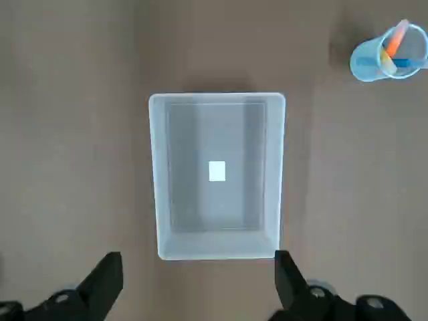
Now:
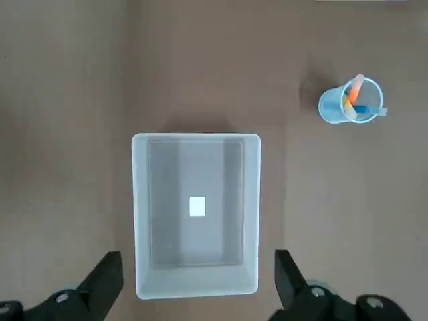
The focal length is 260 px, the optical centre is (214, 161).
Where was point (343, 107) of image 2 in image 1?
[380, 61]
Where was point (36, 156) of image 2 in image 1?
[56, 121]
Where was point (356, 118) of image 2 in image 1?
[395, 73]
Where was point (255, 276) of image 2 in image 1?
[275, 241]
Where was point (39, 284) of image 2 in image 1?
[68, 243]
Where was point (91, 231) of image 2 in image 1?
[113, 195]
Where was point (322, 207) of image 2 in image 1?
[348, 173]
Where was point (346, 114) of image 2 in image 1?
[384, 69]
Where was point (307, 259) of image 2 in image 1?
[330, 226]
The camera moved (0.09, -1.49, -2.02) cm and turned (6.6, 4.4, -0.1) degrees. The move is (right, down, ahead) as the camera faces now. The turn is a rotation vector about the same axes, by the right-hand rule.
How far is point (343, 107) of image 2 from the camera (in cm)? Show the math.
Same point in image 1: (380, 61)
Lens distortion: small
Corrected for the turn = (380, 61) rotated by (-6.6, -4.4, 0.1) degrees = (348, 98)
Shift in y = 98 - 107 = -9 px, too small to triangulate
Depth ≈ 52.3 cm
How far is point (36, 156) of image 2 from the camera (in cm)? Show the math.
Same point in image 1: (56, 121)
Lens distortion: small
Corrected for the turn = (56, 121) rotated by (-6.6, -4.4, 0.1) degrees = (29, 150)
Shift in x = 29 - 36 = -7 px, too small to triangulate
Depth ≈ 55.4 cm
